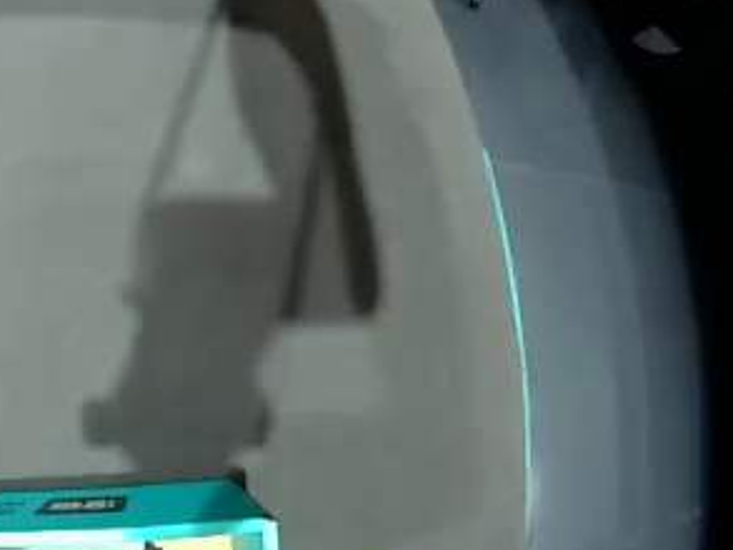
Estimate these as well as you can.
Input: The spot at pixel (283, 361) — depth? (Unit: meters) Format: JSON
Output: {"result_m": 0.409}
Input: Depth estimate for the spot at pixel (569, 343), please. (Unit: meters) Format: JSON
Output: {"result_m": 1.611}
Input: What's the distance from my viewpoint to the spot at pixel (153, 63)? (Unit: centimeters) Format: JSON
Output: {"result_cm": 43.3}
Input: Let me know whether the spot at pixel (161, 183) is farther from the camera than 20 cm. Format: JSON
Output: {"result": true}
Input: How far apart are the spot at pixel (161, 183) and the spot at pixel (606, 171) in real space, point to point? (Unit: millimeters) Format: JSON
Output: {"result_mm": 1892}
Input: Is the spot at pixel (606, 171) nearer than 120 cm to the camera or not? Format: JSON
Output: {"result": false}
